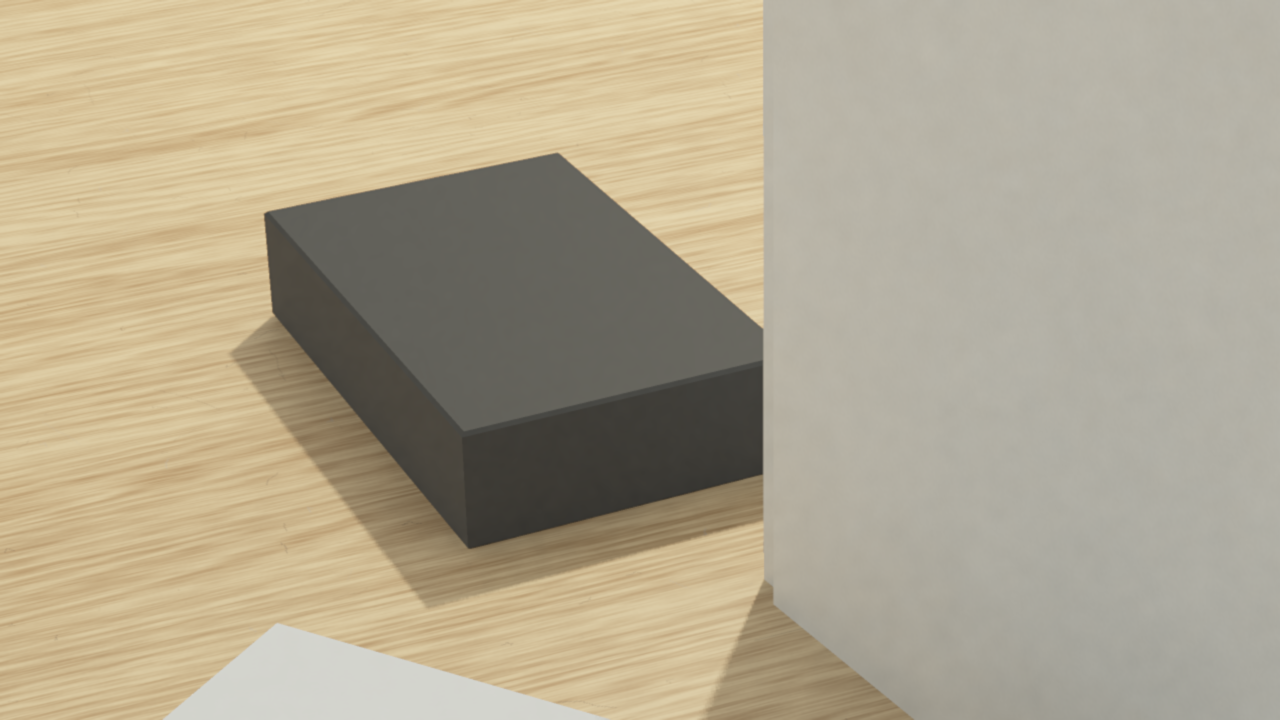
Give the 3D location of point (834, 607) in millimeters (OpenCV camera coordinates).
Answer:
(37, 46, 550)

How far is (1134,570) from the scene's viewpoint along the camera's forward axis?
46.3 cm

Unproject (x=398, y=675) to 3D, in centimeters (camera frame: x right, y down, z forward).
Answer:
(-4.0, 5.2, 48.0)

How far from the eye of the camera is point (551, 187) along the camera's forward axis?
2.245 ft

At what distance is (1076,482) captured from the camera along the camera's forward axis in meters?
0.470

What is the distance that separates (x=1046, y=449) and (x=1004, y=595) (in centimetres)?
3.4

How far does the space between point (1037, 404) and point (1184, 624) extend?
4.4 cm

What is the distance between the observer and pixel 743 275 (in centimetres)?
70.3

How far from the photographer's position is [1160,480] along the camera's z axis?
451 mm

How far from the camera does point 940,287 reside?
491 millimetres

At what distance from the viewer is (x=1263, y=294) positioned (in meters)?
0.418

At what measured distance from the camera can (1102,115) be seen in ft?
1.444

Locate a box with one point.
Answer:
(521,345)

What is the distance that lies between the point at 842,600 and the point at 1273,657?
0.123m

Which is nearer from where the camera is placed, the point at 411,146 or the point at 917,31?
the point at 917,31

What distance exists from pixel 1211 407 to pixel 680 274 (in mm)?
221

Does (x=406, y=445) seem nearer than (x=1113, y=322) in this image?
No

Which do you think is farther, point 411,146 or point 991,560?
point 411,146
